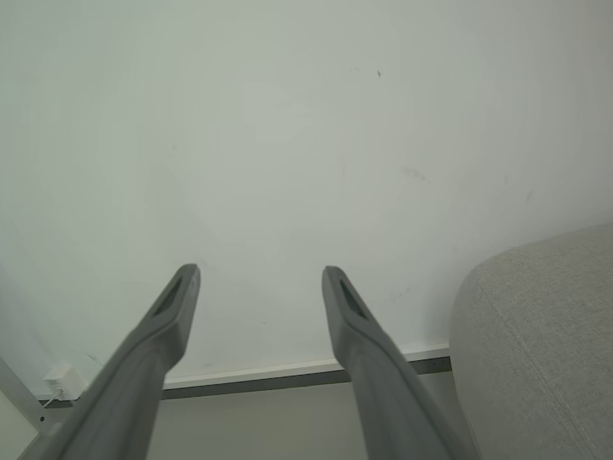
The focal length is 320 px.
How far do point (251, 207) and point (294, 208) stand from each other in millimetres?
81

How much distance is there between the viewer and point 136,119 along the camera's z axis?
0.54m

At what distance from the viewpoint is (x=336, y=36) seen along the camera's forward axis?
0.48 meters

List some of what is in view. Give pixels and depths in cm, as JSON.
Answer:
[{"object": "skirting strip", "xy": [267, 373], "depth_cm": 74.6}, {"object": "slanted metal post", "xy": [8, 383], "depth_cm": 65.9}, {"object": "seat", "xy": [573, 331], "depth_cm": 29.4}, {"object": "small white box", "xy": [63, 383], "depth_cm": 79.0}, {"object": "faintly scuffed white wall", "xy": [240, 128], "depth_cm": 53.8}]

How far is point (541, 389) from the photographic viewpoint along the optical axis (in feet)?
0.91

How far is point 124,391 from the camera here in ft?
0.19

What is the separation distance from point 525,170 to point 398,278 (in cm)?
26.5

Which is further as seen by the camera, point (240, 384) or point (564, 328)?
point (240, 384)

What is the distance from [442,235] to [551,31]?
315mm

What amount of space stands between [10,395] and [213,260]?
2.176 feet

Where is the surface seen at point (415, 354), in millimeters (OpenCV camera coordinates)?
(230, 265, 680)

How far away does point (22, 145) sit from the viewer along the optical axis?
0.57 metres

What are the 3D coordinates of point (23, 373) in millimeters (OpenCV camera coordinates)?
(-932, 472, 867)

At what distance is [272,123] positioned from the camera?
53.2cm

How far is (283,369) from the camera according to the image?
2.417 feet

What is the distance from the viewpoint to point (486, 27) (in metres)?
0.47

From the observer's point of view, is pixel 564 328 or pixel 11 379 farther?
pixel 11 379

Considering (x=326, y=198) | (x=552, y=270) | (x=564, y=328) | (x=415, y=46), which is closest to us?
(x=564, y=328)
